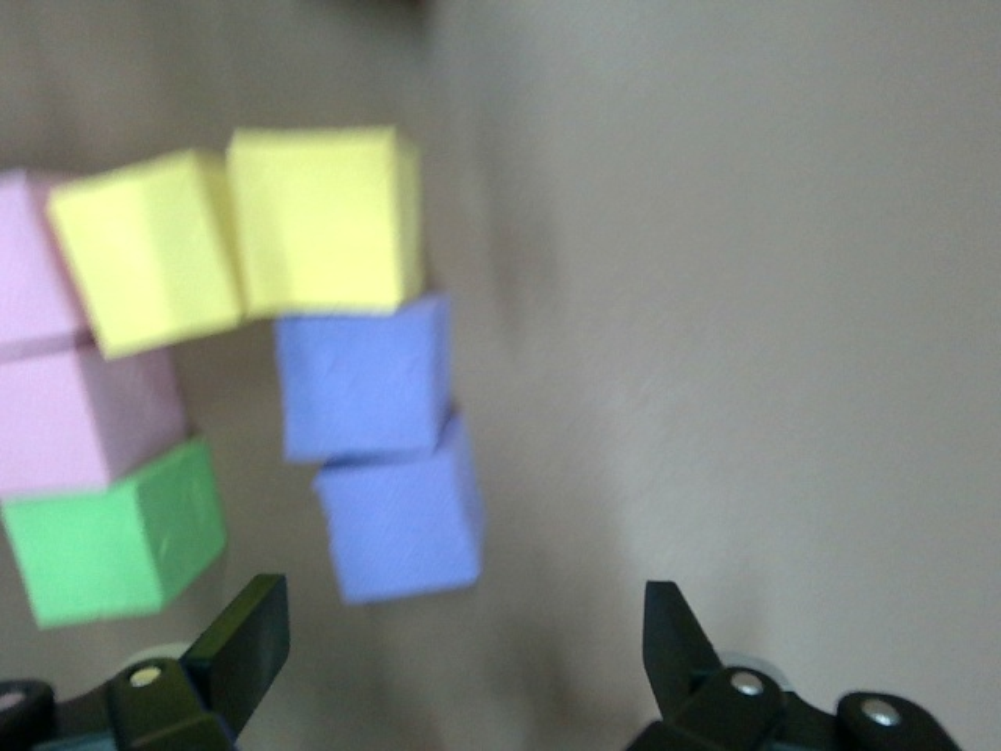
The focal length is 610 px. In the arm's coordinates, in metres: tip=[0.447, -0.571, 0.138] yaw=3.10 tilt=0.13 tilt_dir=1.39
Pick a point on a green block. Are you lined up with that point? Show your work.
Green block: pixel (113, 537)
Spot straight below the gripper: (489, 444)
Offset right in the picture ≈ -0.159 m
Offset up in the picture ≈ -0.021 m
Picture right, in the arm's axes = (cos(yaw), sin(yaw)) = (cos(3.10), sin(3.10)) = (-0.999, 0.042)
Picture up, in the arm's axes = (-sin(yaw), cos(yaw)) = (-0.042, -0.999)
Move = offset right × picture right + offset up × picture up = -0.159 × (-0.999, 0.042) + (-0.021) × (-0.042, -0.999) = (0.160, 0.014) m
Goal = tip + move = (0.447, -0.571) + (0.160, 0.014) = (0.607, -0.557) m
Length of the move = √(0.160² + 0.014²) = 0.161 m
Lined up (within 0.02 m)? 0.161 ≥ 0.02, so no
